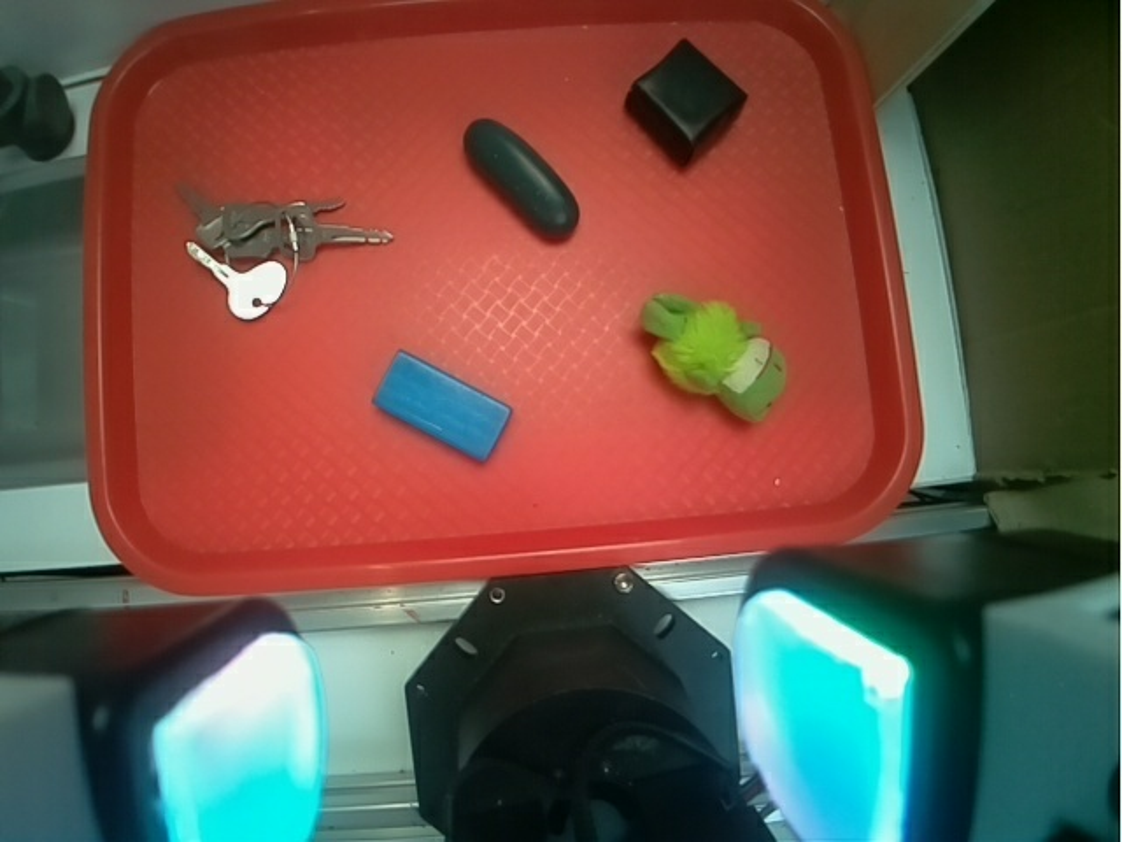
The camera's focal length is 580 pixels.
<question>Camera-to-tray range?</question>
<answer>294 mm.</answer>
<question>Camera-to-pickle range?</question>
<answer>289 mm.</answer>
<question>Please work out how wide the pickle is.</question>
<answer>28 mm.</answer>
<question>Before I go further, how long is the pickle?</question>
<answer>76 mm.</answer>
